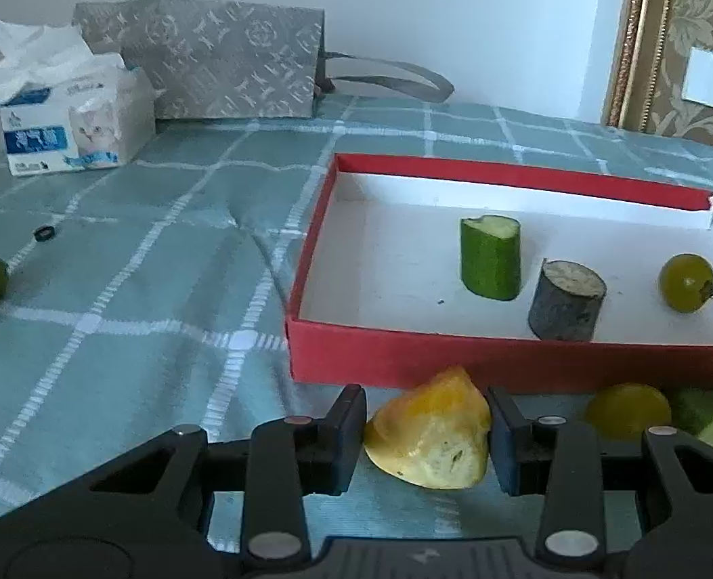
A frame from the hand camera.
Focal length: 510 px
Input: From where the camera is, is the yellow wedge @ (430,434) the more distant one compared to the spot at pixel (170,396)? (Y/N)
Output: N.
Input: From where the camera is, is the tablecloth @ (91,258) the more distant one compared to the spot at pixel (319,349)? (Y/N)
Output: Y.
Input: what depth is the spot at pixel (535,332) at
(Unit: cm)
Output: It's about 23.8 centimeters away.
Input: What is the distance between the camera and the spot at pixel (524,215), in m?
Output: Looks like 0.348 meters.
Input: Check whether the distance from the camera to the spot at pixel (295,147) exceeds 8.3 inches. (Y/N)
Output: Y.
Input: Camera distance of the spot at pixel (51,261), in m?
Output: Close to 0.281 meters.
